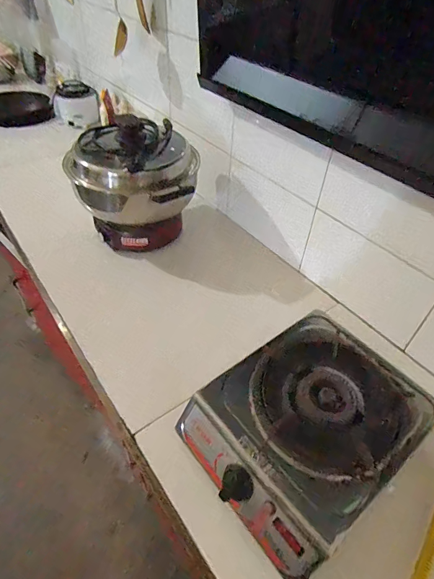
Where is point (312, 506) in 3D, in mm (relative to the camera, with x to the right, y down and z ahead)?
(136, 308, 511)

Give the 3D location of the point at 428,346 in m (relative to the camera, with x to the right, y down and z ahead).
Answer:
(0.452, 0.121, 0.773)

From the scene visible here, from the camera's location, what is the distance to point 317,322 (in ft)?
2.356

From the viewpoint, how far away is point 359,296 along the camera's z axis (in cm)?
90.2

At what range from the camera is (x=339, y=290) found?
0.937 meters

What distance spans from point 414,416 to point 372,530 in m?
0.198

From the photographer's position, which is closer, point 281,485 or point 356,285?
point 281,485

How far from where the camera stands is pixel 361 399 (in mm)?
618

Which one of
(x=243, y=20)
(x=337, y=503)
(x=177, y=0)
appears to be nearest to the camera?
(x=337, y=503)

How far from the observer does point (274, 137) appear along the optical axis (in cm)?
86.7

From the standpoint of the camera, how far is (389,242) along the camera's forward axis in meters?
0.825

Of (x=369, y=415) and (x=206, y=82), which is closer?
(x=369, y=415)

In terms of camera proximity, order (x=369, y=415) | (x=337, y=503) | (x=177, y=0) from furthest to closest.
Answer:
(x=177, y=0) → (x=369, y=415) → (x=337, y=503)

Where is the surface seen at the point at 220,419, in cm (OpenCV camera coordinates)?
(0.6, 21.2, 58.9)

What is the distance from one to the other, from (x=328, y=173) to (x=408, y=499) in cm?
64.6

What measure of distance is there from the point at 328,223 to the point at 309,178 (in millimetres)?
118

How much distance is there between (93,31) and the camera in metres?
1.482

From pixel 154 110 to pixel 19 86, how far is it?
1.337m

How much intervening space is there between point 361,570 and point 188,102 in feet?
4.054

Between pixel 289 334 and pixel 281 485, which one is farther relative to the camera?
pixel 289 334

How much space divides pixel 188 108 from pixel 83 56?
810mm

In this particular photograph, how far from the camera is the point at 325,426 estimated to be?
58.3cm

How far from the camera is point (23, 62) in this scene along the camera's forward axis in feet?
6.919
